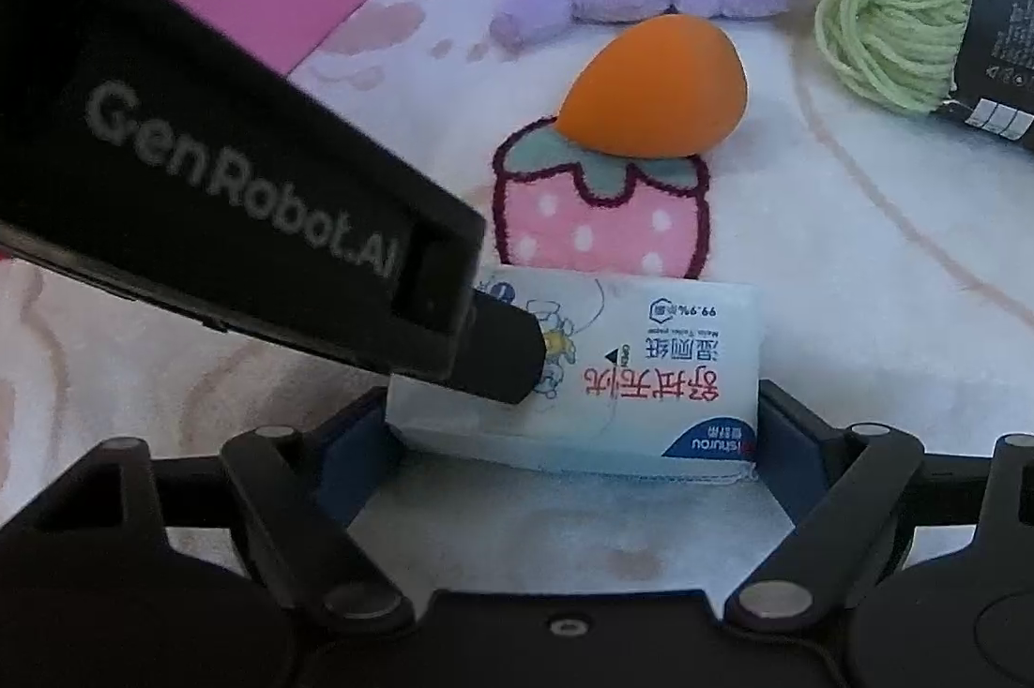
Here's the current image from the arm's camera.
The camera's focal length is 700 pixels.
1. How broad is the small orange sponge located at (665, 92)? (in cm) Answer in JSON.
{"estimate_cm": 4.9}
2. What's the depth to the small orange sponge located at (665, 92)? (in cm) Answer in JSON.
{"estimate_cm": 18.0}
